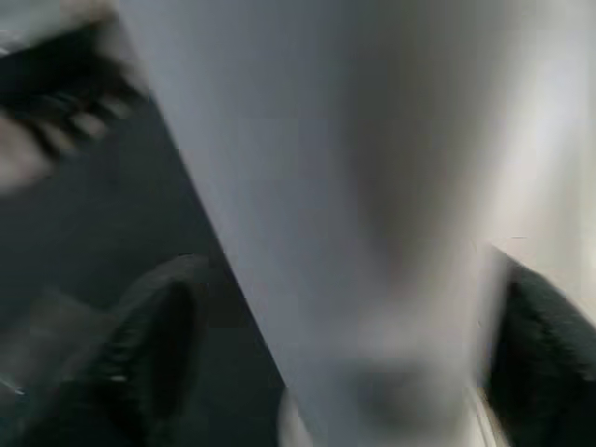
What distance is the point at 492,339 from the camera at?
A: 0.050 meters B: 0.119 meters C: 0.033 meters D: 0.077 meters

D

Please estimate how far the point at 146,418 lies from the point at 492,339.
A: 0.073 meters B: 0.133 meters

A

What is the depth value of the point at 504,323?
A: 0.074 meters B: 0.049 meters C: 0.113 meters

A

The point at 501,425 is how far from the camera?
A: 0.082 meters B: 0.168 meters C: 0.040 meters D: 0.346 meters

A

